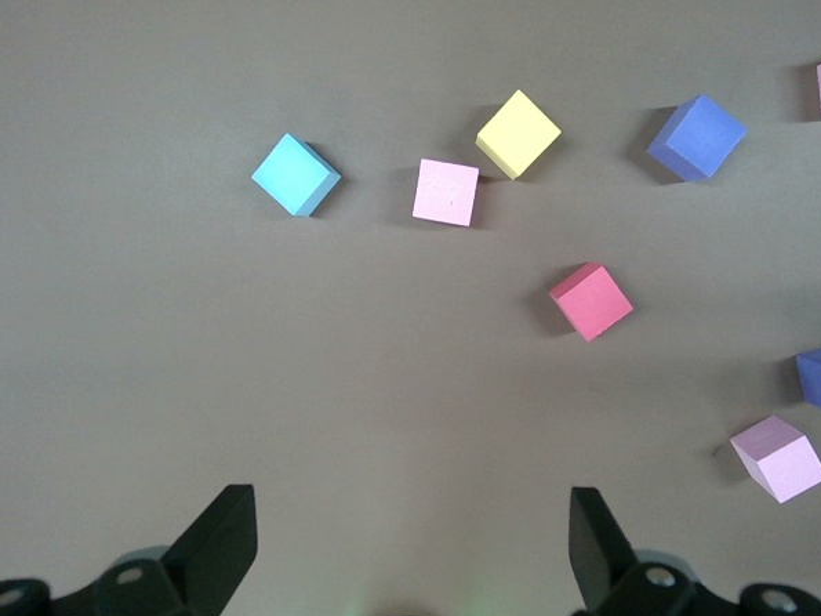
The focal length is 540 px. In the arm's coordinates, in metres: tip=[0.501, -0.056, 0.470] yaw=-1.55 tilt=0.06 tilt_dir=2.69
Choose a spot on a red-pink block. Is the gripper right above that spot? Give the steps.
Red-pink block: pixel (589, 299)
Going straight down, the gripper lands at: (447, 312)
Error right in the picture ≈ 0.153 m
Error up in the picture ≈ 0.020 m
Picture right, in the arm's axes = (cos(yaw), sin(yaw)) = (cos(-1.55), sin(-1.55)) = (0.021, -1.000)
Picture up, in the arm's axes = (-sin(yaw), cos(yaw)) = (1.000, 0.021)
Move = error right × picture right + error up × picture up = 0.153 × (0.021, -1.000) + 0.020 × (1.000, 0.021) = (0.023, -0.153) m
New position = tip + move = (0.501, -0.056) + (0.023, -0.153) = (0.524, -0.209) m
Distance to move = √(0.023² + (-0.153)²) = 0.155 m
Lined up (within 0.02 m)? 0.155 ≥ 0.02, so no
